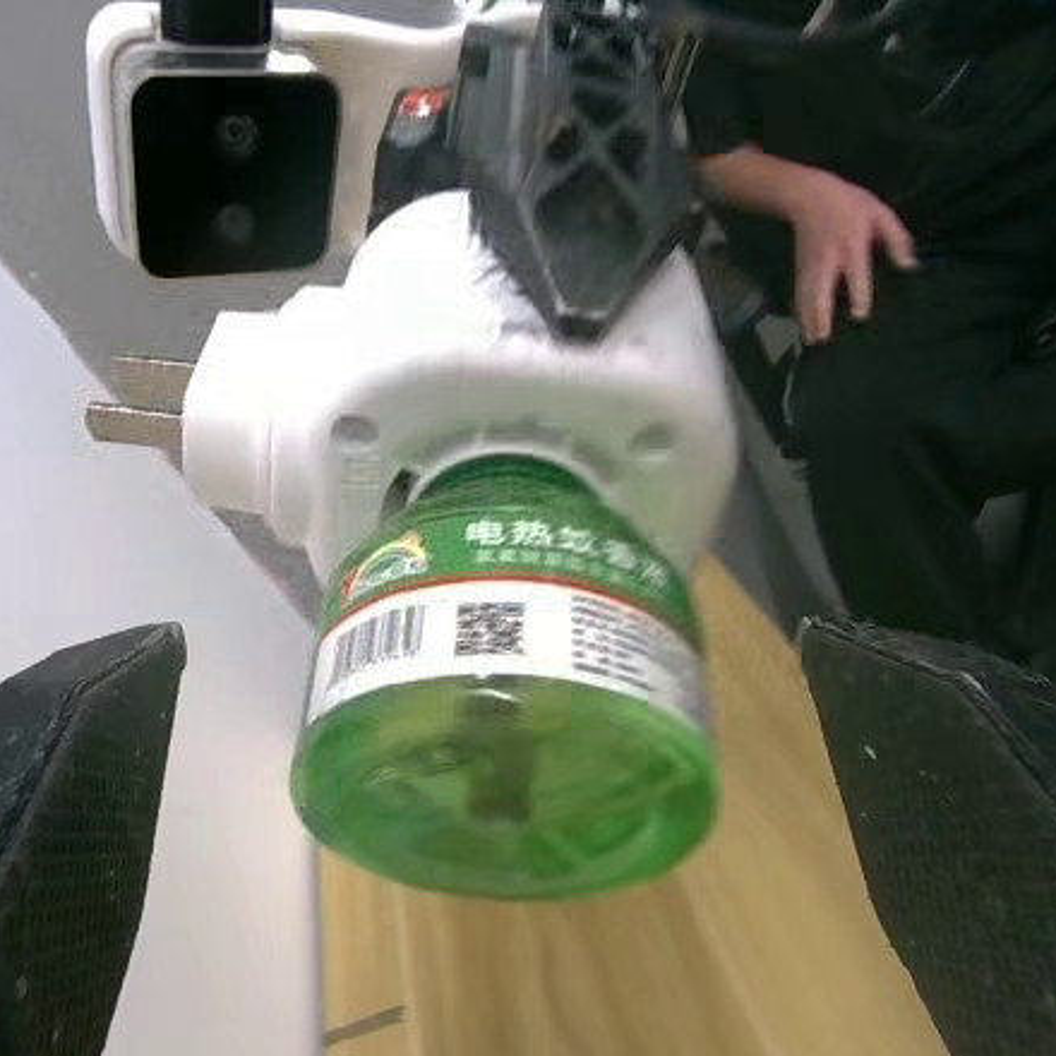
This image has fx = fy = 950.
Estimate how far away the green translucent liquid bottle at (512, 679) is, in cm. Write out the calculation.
Actual size ≈ 3.7 cm
Endpoints: (313, 679), (702, 679)
Size in pixels = 702 - 313 = 389 px
Depth = focal length × actual size / size in pixels = 950 × 3.7 / 389 = 9.0 cm
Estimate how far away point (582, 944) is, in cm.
43.3
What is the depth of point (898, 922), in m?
0.08
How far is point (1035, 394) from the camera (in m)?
0.86
